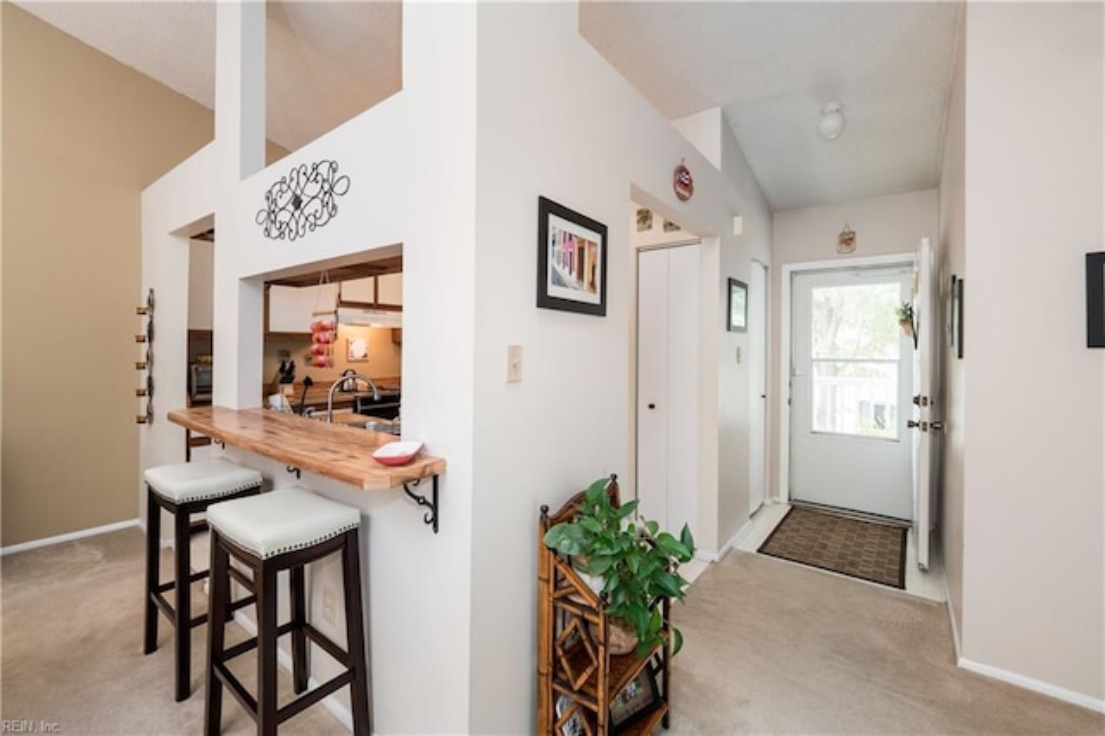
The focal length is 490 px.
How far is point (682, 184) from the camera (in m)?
2.523
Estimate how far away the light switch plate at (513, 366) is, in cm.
148.9
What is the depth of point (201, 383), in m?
3.715
